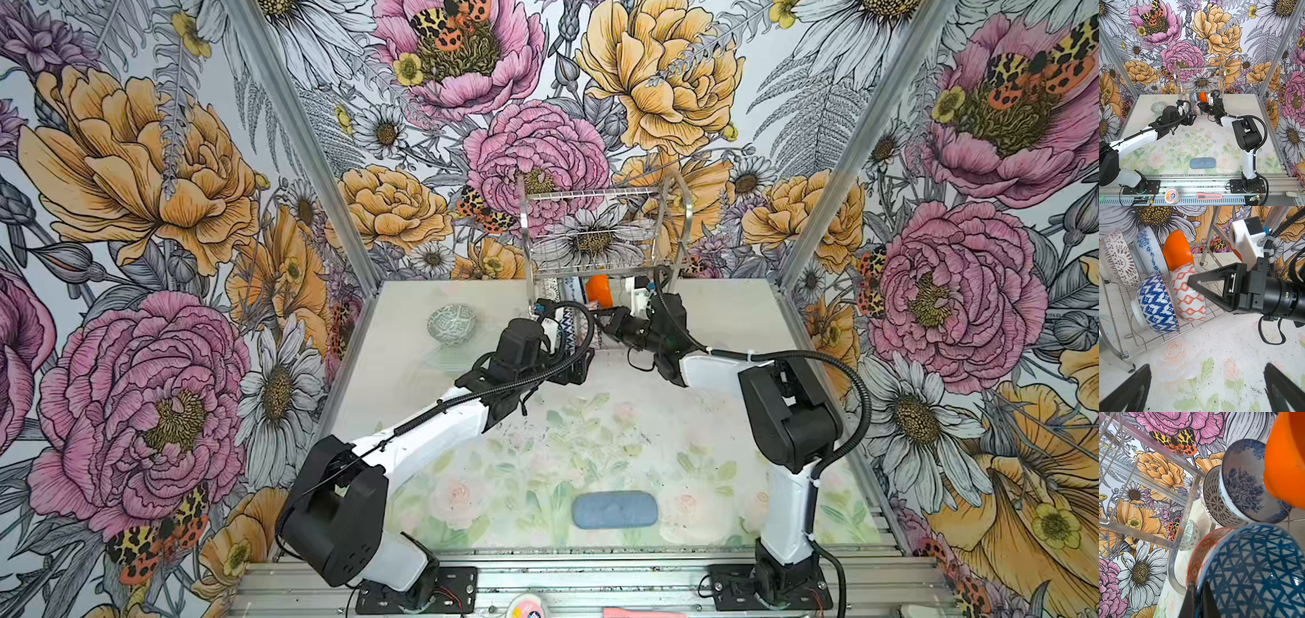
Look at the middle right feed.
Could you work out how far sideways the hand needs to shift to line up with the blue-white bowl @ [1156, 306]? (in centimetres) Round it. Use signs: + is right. -7
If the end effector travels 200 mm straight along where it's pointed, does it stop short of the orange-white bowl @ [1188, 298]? No
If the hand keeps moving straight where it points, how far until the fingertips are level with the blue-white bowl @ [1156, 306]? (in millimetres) 89
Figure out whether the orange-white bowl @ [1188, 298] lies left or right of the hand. left
